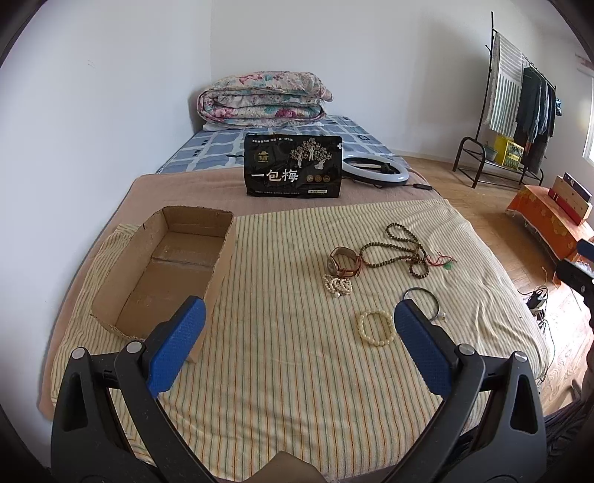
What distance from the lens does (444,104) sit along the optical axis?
151.8cm

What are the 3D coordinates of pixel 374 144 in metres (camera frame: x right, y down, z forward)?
(0.376, -0.445, 1.026)

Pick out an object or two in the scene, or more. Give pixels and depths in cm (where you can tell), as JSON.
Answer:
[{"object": "long brown bead necklace", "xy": [399, 250]}, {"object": "cream bead bracelet", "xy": [375, 328]}, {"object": "open cardboard box", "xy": [163, 275], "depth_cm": 34.2}, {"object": "black snack bag", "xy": [293, 165], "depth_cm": 53.0}, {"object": "white pearl bracelet", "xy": [338, 286]}, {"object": "watch", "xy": [343, 262], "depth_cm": 39.5}]

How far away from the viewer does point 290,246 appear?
0.421 metres

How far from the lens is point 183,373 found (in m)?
0.229

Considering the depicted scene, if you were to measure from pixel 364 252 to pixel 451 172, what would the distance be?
190.1 cm

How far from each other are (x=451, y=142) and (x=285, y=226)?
87.06 inches

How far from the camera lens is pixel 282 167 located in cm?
52.9

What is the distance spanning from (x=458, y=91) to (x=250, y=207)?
222.7 cm

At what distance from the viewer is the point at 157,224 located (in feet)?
1.274

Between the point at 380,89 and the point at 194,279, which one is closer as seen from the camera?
the point at 194,279

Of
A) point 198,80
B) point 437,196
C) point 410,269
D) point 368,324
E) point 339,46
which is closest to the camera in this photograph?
point 368,324

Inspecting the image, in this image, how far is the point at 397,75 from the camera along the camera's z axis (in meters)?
1.382

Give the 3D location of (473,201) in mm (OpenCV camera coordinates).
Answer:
(1300, -247, 1312)

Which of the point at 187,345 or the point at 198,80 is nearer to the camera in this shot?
the point at 187,345

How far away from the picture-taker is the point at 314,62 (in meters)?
1.313

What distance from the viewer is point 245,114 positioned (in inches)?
43.10

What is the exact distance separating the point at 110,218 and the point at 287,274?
20.58 inches
